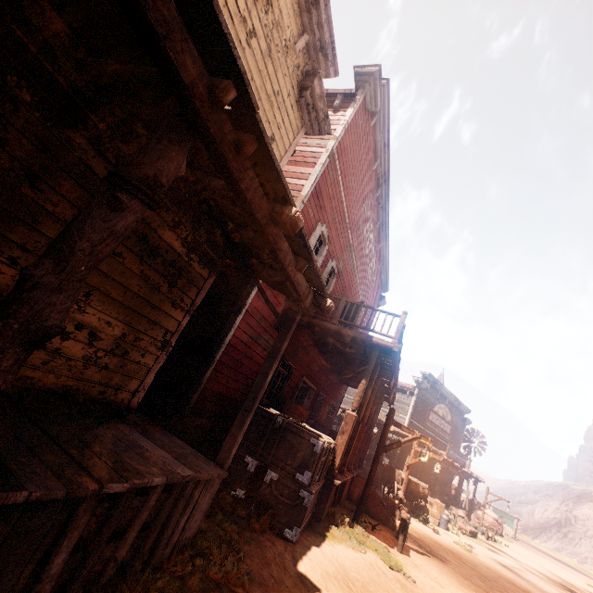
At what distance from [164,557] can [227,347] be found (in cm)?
387

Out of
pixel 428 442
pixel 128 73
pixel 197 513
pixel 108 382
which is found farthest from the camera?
pixel 428 442

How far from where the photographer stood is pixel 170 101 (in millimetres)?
2672

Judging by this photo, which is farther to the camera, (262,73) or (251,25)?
(262,73)

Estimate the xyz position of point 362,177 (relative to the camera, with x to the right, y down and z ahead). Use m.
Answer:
(2.59, -4.65, 11.57)

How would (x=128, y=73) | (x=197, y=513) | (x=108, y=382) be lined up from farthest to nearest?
(x=108, y=382) > (x=197, y=513) > (x=128, y=73)

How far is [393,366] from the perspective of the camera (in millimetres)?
9695

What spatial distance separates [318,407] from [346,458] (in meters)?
6.52

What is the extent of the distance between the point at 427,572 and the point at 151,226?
10.1 meters

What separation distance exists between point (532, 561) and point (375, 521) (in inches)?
835

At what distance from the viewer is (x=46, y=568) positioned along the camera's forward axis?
2.04 m

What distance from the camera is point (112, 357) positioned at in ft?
13.6

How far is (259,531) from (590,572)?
6726cm

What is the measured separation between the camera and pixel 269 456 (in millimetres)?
6043

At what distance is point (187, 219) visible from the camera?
15.1ft

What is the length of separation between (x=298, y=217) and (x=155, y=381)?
18.0ft

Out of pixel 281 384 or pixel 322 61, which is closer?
pixel 322 61

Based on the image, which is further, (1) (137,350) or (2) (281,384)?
(2) (281,384)

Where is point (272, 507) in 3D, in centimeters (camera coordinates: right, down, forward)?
(-45, 399, 561)

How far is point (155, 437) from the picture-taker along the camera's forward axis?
3.77 m

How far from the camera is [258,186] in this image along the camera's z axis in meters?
2.63

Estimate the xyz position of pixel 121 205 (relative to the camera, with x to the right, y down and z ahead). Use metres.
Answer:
(-1.09, -0.57, 1.85)

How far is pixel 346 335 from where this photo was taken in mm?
9070
